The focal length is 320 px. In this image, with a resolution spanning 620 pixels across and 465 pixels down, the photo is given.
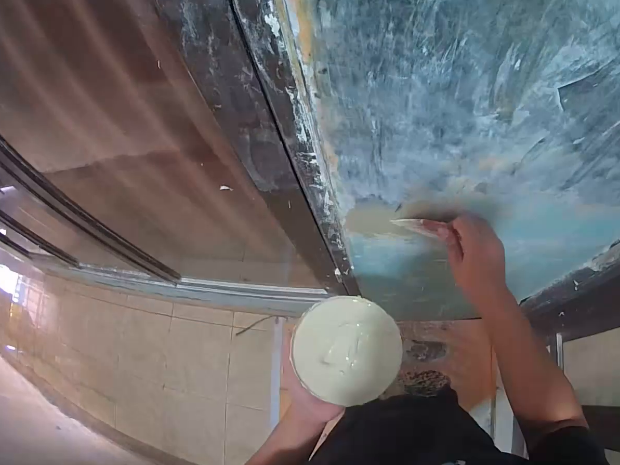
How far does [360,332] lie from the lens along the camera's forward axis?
42.1cm

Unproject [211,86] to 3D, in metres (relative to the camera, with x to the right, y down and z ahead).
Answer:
(-0.106, -0.145, 0.293)

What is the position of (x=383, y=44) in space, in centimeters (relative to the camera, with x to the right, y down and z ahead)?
(5.2, -14.8, 21.4)

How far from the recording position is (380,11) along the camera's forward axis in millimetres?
187

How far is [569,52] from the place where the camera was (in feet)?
0.535

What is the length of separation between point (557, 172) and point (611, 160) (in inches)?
3.18

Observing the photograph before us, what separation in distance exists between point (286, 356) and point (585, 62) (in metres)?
0.479

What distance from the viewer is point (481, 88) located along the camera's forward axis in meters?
0.230

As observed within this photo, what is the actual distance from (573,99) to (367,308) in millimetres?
362

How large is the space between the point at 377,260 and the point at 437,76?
18.34 inches

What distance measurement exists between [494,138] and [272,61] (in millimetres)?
236

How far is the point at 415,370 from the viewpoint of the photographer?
4.121ft

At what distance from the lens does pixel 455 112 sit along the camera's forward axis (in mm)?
265

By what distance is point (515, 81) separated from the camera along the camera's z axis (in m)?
0.211

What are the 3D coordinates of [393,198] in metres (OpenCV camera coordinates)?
(0.115, -0.046, 0.428)

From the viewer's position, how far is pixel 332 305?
44.1 centimetres

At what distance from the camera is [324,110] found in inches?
11.59
